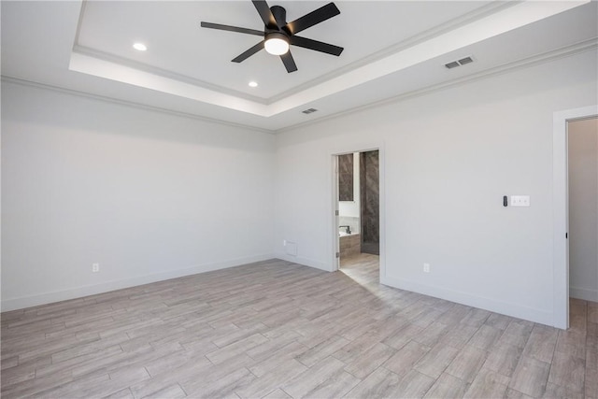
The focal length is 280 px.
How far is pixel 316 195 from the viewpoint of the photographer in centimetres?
538

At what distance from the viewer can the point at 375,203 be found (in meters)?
6.95

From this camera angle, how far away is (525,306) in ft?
10.1

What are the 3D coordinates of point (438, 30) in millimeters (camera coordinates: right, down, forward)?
(1409, -1705, 2838)

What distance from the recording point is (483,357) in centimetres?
240

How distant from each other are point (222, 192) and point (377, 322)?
362 centimetres

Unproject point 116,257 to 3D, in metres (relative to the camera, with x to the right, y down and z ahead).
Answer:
(-2.72, 0.86, 4.19)

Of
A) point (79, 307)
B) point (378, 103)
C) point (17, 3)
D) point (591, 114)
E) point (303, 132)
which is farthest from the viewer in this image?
point (303, 132)

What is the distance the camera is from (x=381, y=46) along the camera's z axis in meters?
3.17

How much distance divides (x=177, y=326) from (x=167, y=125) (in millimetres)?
3223

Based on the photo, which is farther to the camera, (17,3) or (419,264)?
(419,264)

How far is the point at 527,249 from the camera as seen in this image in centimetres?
307

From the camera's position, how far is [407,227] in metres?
4.07

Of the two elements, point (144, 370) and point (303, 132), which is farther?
point (303, 132)

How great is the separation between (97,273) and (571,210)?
660 centimetres

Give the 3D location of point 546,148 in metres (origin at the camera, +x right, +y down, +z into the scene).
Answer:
(2.59, -0.54, 2.95)

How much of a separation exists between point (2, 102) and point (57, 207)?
1384 millimetres

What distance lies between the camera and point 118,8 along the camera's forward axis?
2537 mm

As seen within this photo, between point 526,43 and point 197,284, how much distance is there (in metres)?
5.04

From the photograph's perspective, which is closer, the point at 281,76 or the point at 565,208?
the point at 565,208

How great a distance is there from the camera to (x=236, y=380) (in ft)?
7.02

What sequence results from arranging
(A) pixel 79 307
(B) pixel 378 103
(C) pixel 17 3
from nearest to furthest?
(C) pixel 17 3
(A) pixel 79 307
(B) pixel 378 103

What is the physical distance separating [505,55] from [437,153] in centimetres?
125
